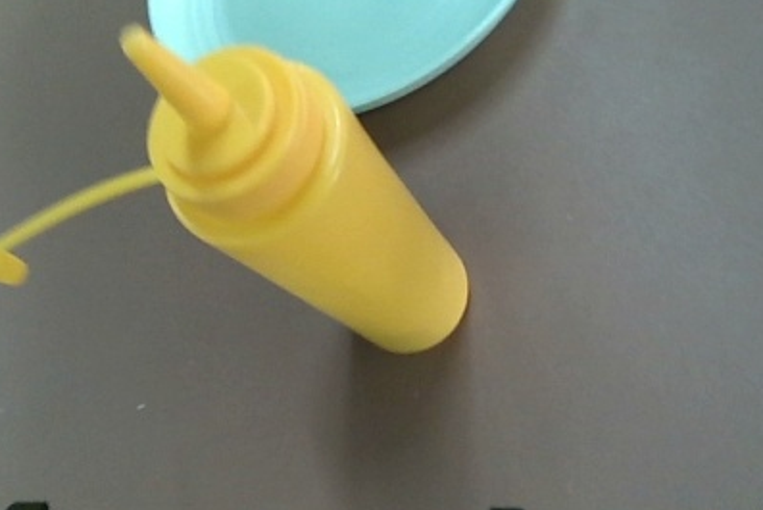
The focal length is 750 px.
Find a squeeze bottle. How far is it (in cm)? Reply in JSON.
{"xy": [268, 164], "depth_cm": 15.1}
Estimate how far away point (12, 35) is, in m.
0.442
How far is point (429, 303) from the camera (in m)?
0.245
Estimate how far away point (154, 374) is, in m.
0.326
